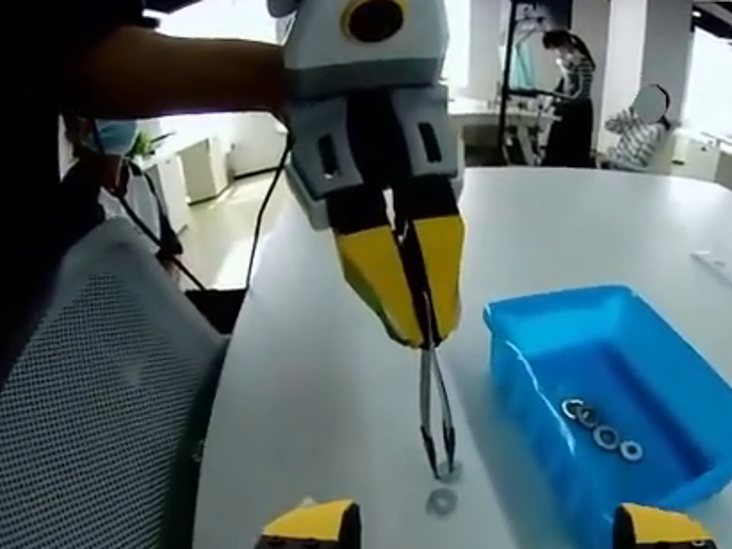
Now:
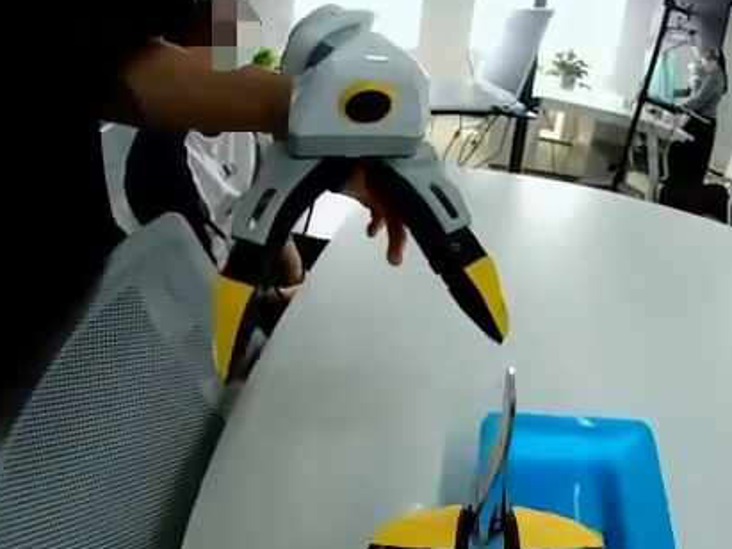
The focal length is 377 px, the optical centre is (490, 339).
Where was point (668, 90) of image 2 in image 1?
[528, 77]
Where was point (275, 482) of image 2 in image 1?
[277, 457]
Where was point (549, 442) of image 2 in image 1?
[539, 324]
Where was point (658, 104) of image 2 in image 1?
[520, 93]
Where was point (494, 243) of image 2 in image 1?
hidden
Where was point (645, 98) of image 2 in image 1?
[508, 91]
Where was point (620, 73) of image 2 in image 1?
[476, 80]
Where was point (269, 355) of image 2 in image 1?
[233, 350]
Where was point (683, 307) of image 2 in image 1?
[603, 229]
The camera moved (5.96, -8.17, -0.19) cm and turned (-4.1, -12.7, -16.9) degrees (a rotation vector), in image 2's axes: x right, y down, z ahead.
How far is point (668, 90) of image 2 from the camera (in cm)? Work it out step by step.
Match in image 1: (528, 77)
Lens distortion: too large to triangulate
Estimated depth ≈ 133.1 cm
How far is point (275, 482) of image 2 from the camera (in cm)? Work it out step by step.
Match in image 1: (277, 457)
Lens distortion: too large to triangulate
Estimated depth ≈ 23.1 cm
